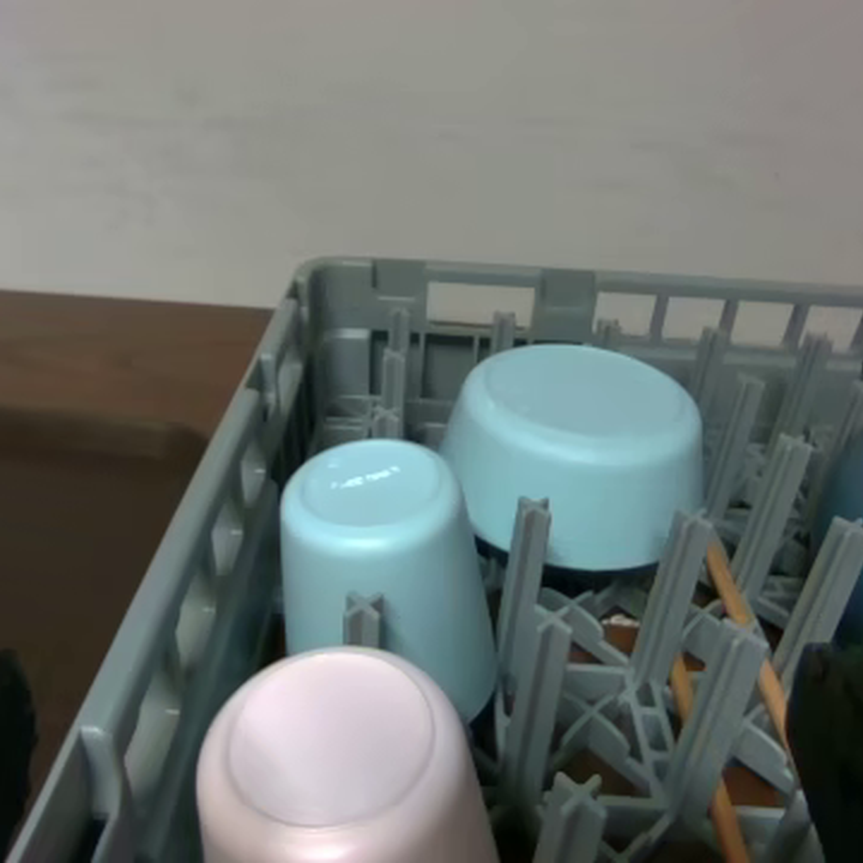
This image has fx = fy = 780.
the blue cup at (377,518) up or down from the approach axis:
down
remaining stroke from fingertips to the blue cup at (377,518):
12.3 centimeters
